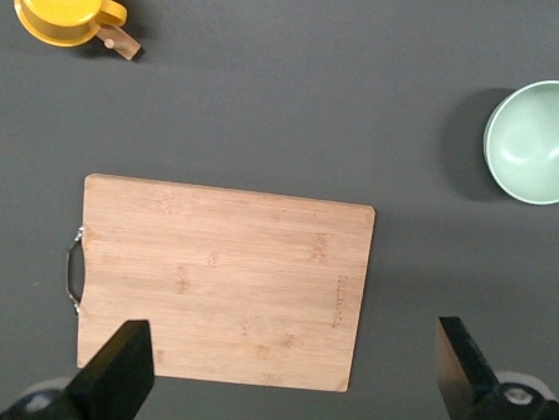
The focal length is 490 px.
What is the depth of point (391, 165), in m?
0.57
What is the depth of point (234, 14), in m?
0.54
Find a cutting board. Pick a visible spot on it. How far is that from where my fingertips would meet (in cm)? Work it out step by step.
Where the fingertips would meet: at (296, 349), depth ≈ 16.4 cm
Cutting board: at (245, 279), depth ≈ 57.5 cm
Forward = object depth - fingertip depth = 57.5 - 16.4 = 41.1 cm
Right of the fingertips ≈ -8.5 cm
Down from the fingertips ≈ 7.3 cm
Distance = √(forward² + right² + down²) = √(41.1² + (-8.5)² + 7.3²) = 42.6 cm
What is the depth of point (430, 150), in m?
0.57
